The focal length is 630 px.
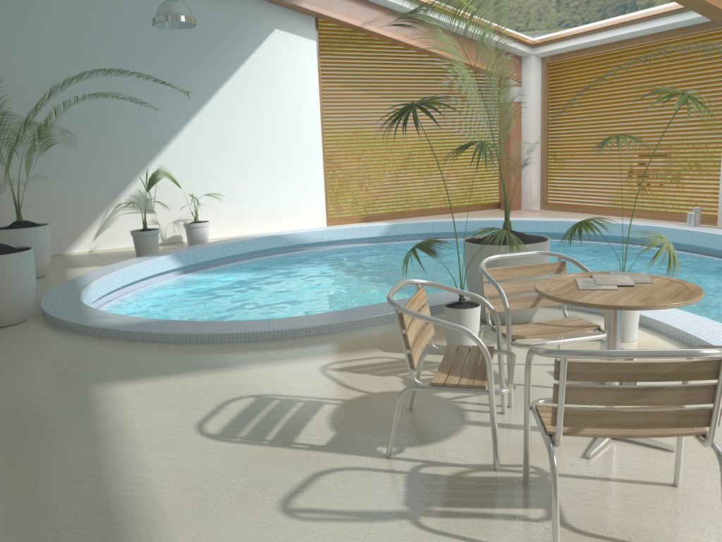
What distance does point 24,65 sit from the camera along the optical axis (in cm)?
899

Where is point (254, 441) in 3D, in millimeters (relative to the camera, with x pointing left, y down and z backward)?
(523, 834, -3063)

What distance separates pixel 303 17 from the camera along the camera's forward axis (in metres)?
10.7

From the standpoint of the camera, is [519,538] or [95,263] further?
[95,263]

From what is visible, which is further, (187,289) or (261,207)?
(261,207)

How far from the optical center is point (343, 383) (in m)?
3.77

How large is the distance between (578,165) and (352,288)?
670 centimetres

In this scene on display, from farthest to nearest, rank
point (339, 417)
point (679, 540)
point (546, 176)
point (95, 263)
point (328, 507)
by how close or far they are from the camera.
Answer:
point (546, 176), point (95, 263), point (339, 417), point (328, 507), point (679, 540)

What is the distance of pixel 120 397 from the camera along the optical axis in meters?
3.71

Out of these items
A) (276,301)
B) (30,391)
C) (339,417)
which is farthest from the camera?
(276,301)

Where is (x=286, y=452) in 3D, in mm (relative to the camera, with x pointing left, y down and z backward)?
(349, 851, -2931)

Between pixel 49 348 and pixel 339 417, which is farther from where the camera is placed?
pixel 49 348

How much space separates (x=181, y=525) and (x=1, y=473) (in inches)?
42.0

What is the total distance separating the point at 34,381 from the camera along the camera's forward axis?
406 centimetres

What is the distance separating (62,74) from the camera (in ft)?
30.3

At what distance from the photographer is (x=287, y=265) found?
30.5 feet

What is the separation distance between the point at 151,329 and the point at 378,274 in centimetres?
398

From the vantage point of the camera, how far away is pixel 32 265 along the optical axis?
18.3 ft

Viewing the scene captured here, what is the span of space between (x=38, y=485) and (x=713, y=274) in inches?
290

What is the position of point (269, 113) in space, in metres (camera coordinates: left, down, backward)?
(1.56, -2.69, -10.71)

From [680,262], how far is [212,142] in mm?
7260

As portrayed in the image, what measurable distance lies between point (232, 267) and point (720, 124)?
304 inches

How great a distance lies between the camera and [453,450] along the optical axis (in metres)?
2.88
